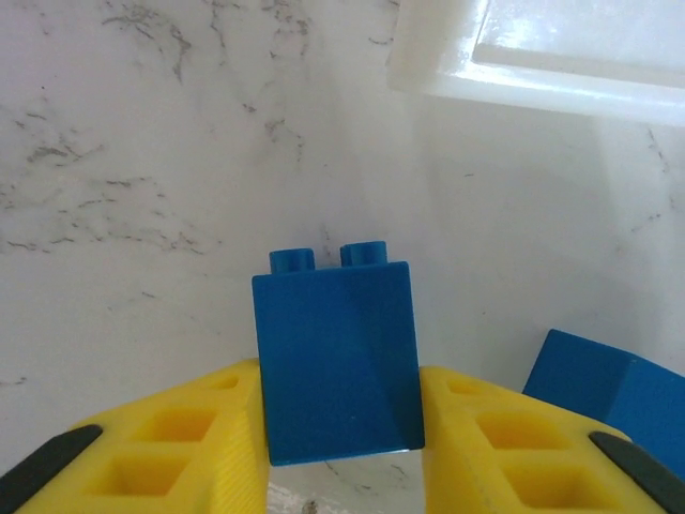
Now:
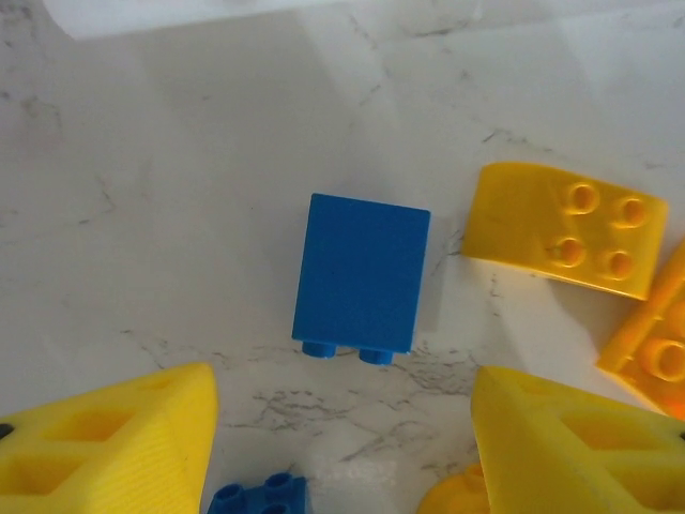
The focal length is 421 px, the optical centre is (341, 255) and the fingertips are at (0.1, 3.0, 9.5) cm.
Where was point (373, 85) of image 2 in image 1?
[652, 212]
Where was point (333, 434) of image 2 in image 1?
out of view
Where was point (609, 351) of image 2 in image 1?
out of view
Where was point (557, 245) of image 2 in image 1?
out of view
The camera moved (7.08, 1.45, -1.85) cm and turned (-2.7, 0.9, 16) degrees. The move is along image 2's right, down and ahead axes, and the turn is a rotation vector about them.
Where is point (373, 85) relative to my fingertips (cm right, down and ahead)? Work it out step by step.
Match in image 1: (652, 212)
Lens distortion: small
Corrected for the turn = (652, 212) rotated by (2.7, -0.9, -16) degrees = (619, 109)
Shift in x = 619 - 373 = 246 px
Pixels from centre = 619 - 341 = 278 px
Depth = (focal length * move right - pixels from centre * move ahead) / shift = (421 * 7.08 - 278 * (-1.85)) / 246 = (2980.68 - (-514.3)) / 246 = 3494.98 / 246 = 14.2 cm
Right of the camera = (x - centre x) * depth / focal length = (373 - 341) * 14.2 / 421 = 1.1 cm
Down from the camera = (y - centre y) * depth / focal length = (85 - 255) * 14.2 / 421 = -5.7 cm
From the fingertips = (right, down, depth) - fingertips = (1.1, -5.7, 14.2) - (0.1, 3.0, 9.5) = (1.0, -8.7, 4.7) cm
If I closed now, would that point be between the fingertips? no
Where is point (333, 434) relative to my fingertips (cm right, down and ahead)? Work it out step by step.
Match in image 1: out of view, so can't triangulate
Estimated depth ≈ 14.1 cm
Right of the camera = (x - centre x) * depth / focal length = (333 - 341) * 14.1 / 421 = -0.3 cm
Down from the camera = (y - centre y) * depth / focal length = (434 - 255) * 14.1 / 421 = 6.0 cm
From the fingertips = (right, down, depth) - fingertips = (-0.3, 6.0, 14.1) - (0.1, 3.0, 9.5) = (-0.4, 3.0, 4.6) cm
If I closed now, would that point be between the fingertips? no
